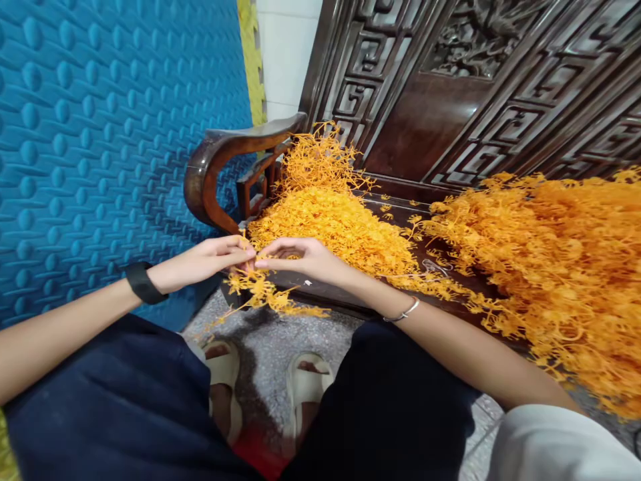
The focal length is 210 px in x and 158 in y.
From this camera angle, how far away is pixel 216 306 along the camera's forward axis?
0.608 m

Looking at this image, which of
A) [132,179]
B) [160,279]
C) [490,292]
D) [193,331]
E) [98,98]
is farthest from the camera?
[193,331]

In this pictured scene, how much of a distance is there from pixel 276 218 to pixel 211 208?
181mm

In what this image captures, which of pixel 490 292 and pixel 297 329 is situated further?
pixel 297 329

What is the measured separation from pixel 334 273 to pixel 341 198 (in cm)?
27.9

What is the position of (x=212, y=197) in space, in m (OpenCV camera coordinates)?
(-0.132, -0.071, 0.238)

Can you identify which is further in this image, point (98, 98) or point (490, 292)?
point (490, 292)

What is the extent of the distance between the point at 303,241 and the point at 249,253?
6.8 cm

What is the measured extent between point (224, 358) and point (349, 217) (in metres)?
0.515

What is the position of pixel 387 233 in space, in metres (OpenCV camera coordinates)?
(0.128, -0.020, 0.448)

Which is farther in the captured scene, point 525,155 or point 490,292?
point 525,155

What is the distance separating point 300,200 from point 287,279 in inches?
8.26

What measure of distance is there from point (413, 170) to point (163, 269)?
0.692 metres

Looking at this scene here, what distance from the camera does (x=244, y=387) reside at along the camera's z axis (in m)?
0.494

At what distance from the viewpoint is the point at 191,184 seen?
0.210 metres

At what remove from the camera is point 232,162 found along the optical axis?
18.98 inches

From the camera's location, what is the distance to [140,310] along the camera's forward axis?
345 mm

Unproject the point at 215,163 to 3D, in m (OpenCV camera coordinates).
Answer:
(-0.121, -0.118, 0.224)

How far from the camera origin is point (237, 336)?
57.0cm

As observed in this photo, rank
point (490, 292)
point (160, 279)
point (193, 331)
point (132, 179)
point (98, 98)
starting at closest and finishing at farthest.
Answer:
point (160, 279) → point (98, 98) → point (132, 179) → point (490, 292) → point (193, 331)

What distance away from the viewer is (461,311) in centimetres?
42.6

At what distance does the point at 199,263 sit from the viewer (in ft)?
0.643

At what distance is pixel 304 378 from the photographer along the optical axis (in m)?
0.482
